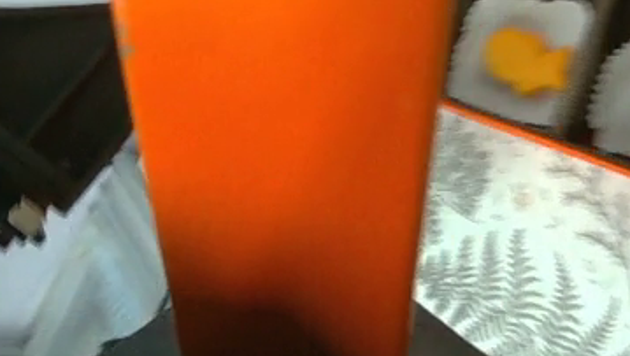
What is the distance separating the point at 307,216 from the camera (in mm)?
67

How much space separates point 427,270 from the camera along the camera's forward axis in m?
0.527

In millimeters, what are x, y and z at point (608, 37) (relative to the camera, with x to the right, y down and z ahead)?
(172, -83, 442)

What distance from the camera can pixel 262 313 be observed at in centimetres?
7.3

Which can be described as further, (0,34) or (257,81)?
(0,34)

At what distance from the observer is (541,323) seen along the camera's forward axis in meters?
0.093

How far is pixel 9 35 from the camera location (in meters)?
0.224

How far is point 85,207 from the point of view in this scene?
850 mm

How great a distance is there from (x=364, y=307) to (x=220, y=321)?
14mm

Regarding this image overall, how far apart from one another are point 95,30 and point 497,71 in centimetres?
32.5

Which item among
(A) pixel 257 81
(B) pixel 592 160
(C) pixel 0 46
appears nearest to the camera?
(A) pixel 257 81

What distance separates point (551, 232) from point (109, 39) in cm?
32.1

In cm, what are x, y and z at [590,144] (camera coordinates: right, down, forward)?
(16.3, -2.0, 45.0)

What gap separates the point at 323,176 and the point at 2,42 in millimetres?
188

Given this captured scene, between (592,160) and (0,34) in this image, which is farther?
(592,160)

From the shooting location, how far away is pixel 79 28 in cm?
23.6

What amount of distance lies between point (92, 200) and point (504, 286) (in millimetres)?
786

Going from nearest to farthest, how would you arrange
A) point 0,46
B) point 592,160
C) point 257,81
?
point 257,81
point 0,46
point 592,160

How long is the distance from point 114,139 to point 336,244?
0.183 metres

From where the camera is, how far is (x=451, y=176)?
0.524 m

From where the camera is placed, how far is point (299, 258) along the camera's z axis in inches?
2.75

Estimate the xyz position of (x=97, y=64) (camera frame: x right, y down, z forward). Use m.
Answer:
(-0.069, -0.036, 0.236)
